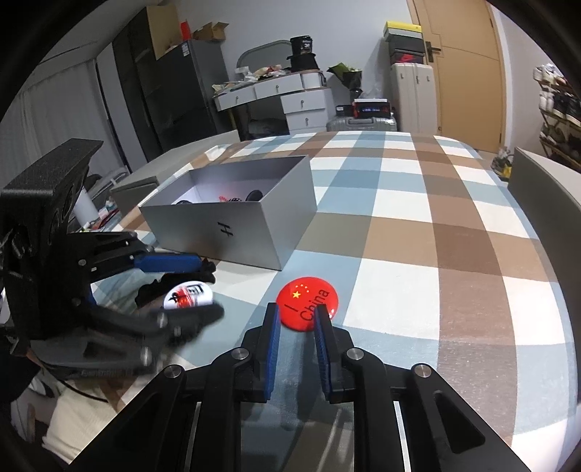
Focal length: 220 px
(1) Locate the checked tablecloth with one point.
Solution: (418, 218)
